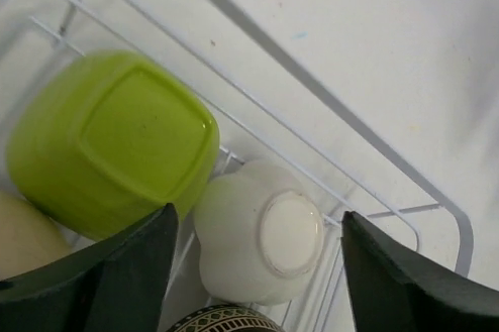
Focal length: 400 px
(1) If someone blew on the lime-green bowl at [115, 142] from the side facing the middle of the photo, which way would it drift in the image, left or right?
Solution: Left.
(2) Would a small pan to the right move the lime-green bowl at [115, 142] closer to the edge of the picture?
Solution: Yes.
